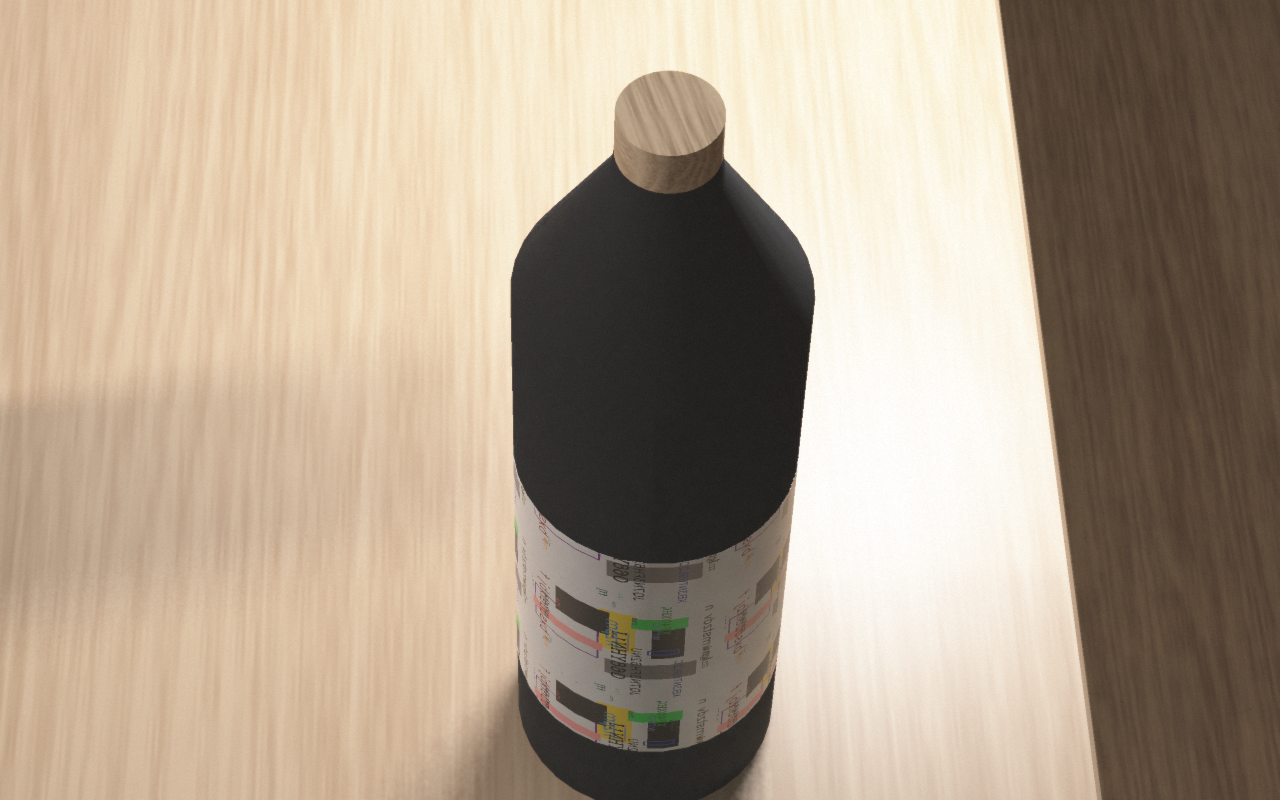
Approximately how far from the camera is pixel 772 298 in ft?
2.99

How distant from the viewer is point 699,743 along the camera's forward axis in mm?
1069

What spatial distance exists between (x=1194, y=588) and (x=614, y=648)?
119.2 centimetres

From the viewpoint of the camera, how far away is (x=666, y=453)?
92.5 cm

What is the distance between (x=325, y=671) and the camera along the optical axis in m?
1.13

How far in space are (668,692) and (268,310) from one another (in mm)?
267

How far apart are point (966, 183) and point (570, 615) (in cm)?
32.5

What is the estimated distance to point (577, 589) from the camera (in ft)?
3.27

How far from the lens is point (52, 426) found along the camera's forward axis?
1185 mm

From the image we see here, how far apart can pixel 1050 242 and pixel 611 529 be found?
1392 mm

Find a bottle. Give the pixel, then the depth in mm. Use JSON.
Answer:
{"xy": [655, 455], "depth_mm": 926}

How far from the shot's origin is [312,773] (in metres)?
1.10

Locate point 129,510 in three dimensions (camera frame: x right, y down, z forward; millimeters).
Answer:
(-183, 40, 1164)

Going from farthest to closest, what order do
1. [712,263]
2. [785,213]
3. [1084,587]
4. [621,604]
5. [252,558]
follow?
[1084,587] → [785,213] → [252,558] → [621,604] → [712,263]

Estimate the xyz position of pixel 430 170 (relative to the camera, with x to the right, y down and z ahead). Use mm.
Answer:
(-81, -89, 1258)

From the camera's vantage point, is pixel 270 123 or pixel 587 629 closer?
pixel 587 629

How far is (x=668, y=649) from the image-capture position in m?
1.01

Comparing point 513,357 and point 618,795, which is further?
point 618,795
